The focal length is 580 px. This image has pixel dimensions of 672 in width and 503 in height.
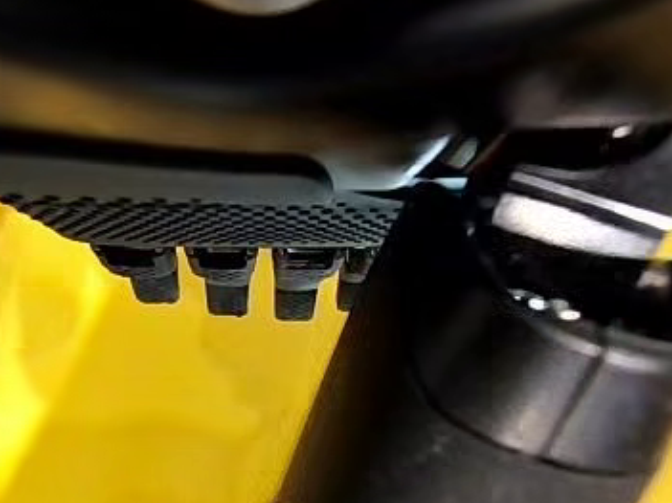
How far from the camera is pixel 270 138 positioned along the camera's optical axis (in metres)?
0.062

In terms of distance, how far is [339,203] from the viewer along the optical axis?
8.2 cm

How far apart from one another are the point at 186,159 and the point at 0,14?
0.073 ft

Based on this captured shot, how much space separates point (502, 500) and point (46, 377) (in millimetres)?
387

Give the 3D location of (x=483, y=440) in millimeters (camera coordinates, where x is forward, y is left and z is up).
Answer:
(61, -16, -20)

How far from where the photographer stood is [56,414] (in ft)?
1.263

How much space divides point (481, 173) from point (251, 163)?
0.081 ft

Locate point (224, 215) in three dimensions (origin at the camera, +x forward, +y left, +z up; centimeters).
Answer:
(8.6, 1.6, 0.5)

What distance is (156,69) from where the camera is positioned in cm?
5.4

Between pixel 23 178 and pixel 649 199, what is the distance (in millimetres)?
69

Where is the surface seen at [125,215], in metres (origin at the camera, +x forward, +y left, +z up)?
(0.084, 0.031, 0.005)

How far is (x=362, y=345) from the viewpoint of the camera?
6.9 centimetres

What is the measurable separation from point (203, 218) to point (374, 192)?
0.028 metres

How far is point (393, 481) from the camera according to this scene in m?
0.065

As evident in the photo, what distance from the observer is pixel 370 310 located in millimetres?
69

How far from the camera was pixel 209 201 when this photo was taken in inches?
3.11

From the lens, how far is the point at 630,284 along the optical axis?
0.214ft
